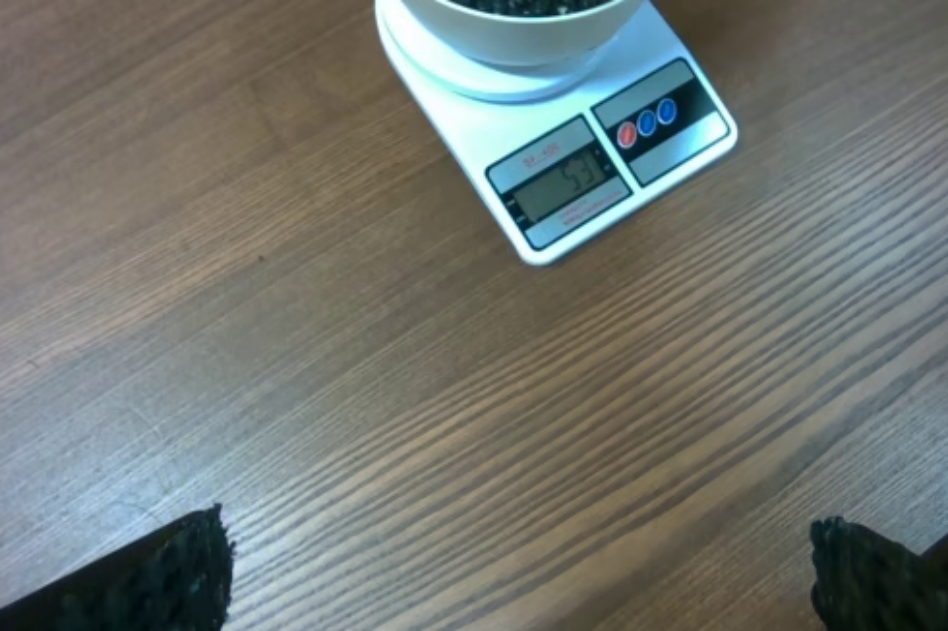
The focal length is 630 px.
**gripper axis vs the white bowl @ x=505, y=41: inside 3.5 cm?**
no

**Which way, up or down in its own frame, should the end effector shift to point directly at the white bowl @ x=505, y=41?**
up

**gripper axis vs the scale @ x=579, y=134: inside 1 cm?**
no

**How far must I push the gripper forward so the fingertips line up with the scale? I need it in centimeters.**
approximately 29.7 cm

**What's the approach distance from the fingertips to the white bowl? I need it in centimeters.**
approximately 25.3 cm

